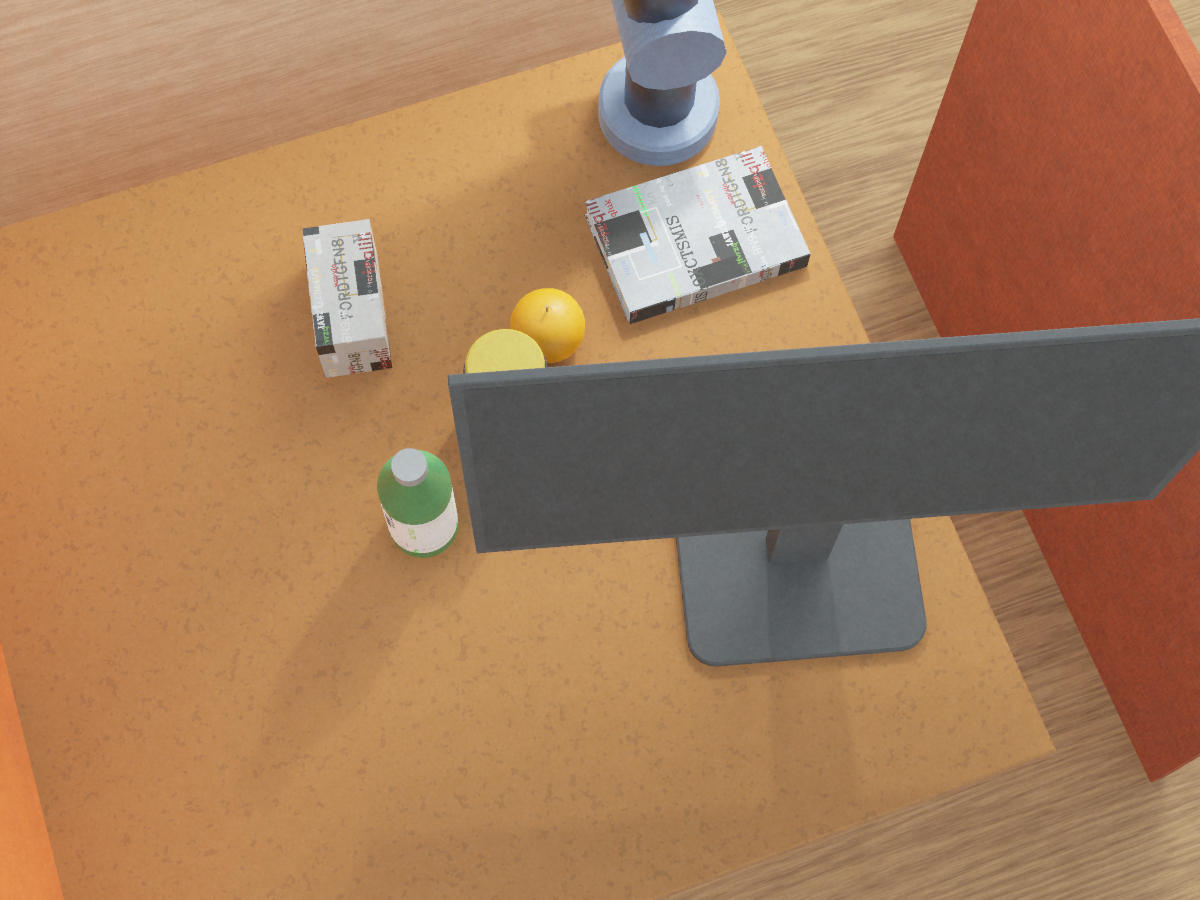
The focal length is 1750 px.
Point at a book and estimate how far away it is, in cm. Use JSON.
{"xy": [696, 234], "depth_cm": 172.2}
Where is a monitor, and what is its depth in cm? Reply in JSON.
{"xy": [821, 465], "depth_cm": 135.2}
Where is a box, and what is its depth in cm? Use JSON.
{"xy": [346, 298], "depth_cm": 164.1}
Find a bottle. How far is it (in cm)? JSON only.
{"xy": [418, 503], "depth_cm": 151.3}
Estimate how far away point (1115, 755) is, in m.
2.305
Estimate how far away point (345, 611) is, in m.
1.607
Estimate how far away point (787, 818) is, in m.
1.545
